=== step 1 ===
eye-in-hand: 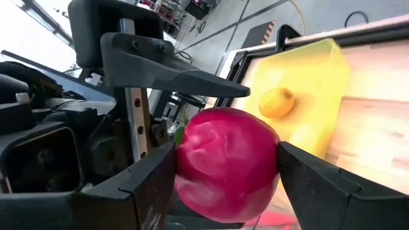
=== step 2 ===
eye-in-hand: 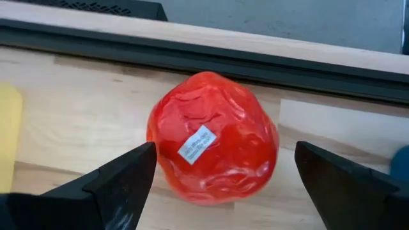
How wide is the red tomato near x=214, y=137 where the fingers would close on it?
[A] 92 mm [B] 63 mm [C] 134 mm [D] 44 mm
[B]

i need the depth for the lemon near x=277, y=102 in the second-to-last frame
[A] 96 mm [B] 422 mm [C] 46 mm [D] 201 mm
[B]

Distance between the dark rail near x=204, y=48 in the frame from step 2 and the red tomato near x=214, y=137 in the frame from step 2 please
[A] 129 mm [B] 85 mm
[B]

